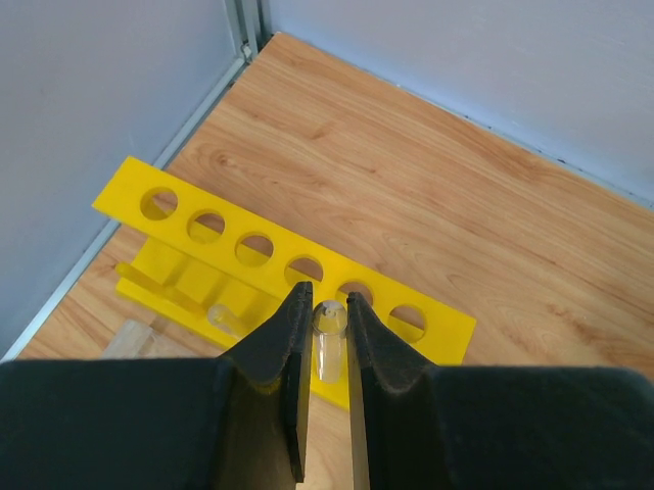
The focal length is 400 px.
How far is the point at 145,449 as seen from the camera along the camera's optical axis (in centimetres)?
3.0

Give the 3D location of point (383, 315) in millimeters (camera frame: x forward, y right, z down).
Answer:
(218, 27, 37)

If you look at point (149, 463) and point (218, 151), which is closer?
point (149, 463)

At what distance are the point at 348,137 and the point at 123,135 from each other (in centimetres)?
19.4

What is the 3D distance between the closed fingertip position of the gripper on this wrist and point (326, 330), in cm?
1.6

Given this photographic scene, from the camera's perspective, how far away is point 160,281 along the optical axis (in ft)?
0.977

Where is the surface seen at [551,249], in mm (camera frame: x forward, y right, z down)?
(339, 186, 1)

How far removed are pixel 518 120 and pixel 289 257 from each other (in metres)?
0.275

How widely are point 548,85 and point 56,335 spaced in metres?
0.430

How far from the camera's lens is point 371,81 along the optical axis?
0.386 m

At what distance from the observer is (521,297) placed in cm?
32.3

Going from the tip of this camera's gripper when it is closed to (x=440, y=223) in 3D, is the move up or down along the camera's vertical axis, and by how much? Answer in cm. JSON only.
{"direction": "up", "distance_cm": 4.0}

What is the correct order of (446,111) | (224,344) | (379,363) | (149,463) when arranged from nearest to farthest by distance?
(149,463) < (379,363) < (224,344) < (446,111)

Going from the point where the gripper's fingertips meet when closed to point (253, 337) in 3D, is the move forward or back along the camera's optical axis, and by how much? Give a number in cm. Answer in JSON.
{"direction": "back", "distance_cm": 5.3}

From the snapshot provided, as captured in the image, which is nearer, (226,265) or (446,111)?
(226,265)

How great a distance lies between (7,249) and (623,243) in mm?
492

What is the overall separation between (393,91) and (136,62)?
22.5 centimetres

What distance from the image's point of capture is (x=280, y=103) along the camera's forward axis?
14.65 inches

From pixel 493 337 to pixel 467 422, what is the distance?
307 mm

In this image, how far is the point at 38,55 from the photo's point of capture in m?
0.240

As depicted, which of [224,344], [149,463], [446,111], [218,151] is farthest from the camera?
[446,111]

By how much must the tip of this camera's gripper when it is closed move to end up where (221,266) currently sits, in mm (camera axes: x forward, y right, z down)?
(73, -62, -8)

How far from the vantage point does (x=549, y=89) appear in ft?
1.064

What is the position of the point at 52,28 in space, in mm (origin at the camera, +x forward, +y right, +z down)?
(240, -171, -134)

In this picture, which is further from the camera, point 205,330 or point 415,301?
point 205,330

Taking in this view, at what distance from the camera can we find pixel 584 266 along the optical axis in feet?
1.098

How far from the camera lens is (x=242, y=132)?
359 mm
